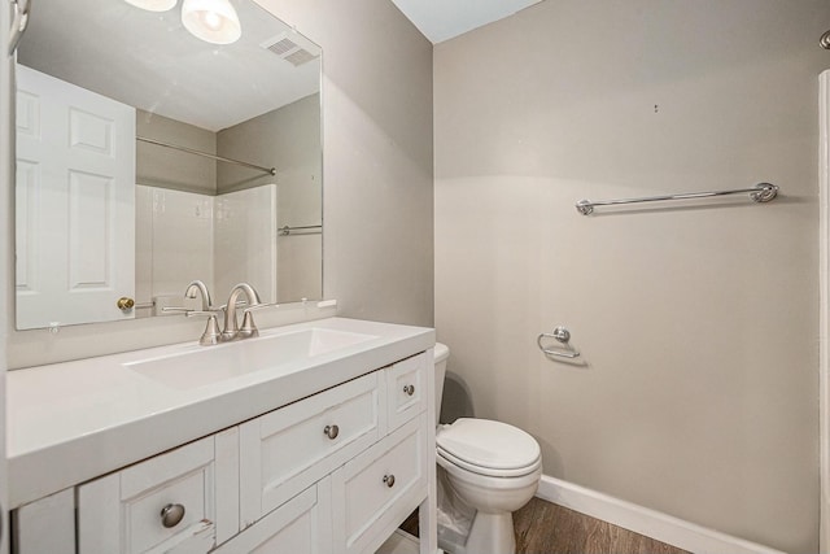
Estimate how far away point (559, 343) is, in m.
1.71
